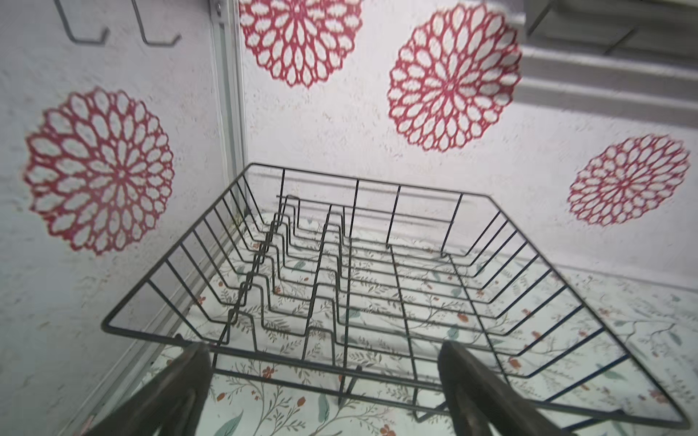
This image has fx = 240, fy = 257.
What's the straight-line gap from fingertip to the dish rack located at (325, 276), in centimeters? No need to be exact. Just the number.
32

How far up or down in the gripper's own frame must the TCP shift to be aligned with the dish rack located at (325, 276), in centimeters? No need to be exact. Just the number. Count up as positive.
-18

